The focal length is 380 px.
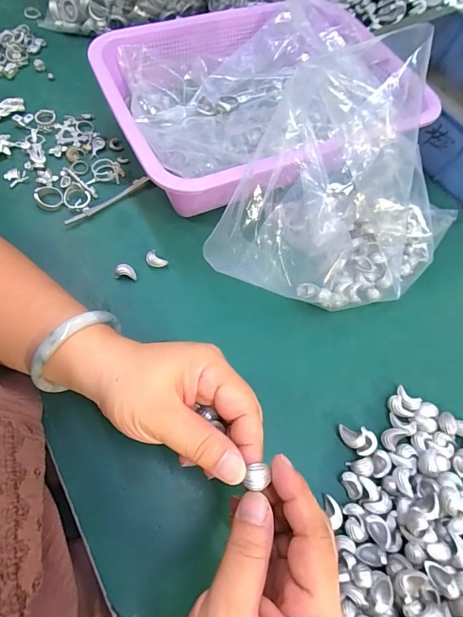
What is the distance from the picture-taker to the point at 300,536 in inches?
7.51

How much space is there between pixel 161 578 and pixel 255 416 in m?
0.133

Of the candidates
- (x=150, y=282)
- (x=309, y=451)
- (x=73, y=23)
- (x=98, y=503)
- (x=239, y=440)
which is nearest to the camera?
(x=239, y=440)

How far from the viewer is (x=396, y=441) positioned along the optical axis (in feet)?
1.009

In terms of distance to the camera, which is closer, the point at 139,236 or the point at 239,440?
the point at 239,440

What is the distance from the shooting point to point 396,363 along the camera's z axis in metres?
0.343

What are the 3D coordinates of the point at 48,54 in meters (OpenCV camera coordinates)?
(-0.237, -0.328, 0.440)

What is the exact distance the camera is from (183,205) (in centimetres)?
33.7

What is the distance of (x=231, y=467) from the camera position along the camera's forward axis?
0.675 feet

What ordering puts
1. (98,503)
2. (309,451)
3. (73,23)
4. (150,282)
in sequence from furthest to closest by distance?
(73,23) > (150,282) > (309,451) > (98,503)

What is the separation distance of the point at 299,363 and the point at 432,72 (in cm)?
48.6

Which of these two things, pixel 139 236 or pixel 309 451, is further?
pixel 139 236

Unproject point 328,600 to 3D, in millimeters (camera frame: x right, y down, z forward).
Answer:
(40, 125, 178)

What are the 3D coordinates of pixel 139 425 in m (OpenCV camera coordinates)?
(-0.052, 0.064, 0.208)

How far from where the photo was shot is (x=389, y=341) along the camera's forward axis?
1.146ft

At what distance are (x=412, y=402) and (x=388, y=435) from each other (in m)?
0.036

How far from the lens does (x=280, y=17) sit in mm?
406

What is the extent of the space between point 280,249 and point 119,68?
25.7 centimetres

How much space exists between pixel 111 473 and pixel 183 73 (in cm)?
38.8

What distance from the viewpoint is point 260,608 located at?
18.5 cm

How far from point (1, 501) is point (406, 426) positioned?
0.277 meters

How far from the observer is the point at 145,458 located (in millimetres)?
279

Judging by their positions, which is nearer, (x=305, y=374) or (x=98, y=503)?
(x=98, y=503)
